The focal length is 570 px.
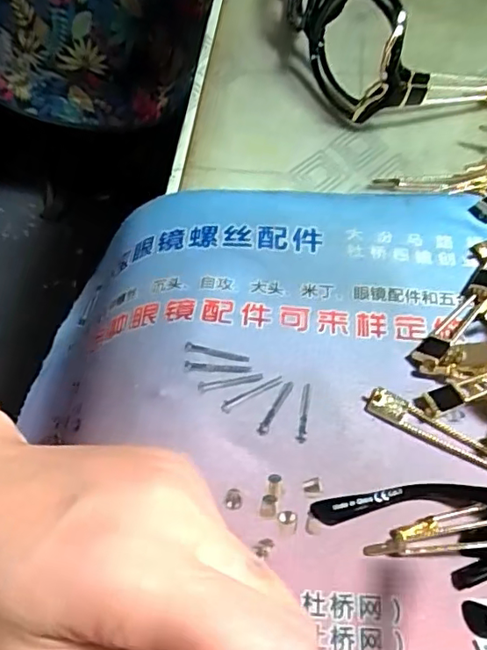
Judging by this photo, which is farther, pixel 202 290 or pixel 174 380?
pixel 202 290

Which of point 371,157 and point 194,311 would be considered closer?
point 194,311

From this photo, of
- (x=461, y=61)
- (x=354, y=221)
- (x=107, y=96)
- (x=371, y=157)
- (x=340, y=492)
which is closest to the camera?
(x=340, y=492)

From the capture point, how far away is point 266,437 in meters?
0.213

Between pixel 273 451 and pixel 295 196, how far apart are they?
12.7 centimetres

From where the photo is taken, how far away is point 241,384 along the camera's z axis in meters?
0.220

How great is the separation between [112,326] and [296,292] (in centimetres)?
8.4

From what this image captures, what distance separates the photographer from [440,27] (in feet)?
1.198

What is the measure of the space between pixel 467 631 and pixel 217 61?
1.088 ft

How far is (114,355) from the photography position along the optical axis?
0.245 metres

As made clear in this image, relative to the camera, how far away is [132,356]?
0.238 meters

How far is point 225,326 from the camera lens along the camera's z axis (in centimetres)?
23.5

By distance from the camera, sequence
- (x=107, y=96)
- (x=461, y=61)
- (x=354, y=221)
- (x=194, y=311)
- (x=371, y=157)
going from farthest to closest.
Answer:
1. (x=107, y=96)
2. (x=461, y=61)
3. (x=371, y=157)
4. (x=354, y=221)
5. (x=194, y=311)

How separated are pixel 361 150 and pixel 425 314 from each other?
0.109 metres

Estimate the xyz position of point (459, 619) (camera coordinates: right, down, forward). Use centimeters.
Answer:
(7.1, 9.6, 18.2)

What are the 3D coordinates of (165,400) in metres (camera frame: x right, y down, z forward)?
(-0.030, 0.029, 0.218)

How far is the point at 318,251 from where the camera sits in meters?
0.260

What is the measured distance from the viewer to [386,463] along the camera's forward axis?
20.8 cm

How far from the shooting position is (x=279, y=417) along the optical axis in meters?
0.216

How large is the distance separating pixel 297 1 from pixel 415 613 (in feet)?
1.220

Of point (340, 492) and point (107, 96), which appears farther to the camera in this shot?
point (107, 96)

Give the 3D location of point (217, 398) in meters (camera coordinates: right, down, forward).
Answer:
(-0.010, 0.028, 0.218)

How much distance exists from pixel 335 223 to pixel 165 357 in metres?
0.103
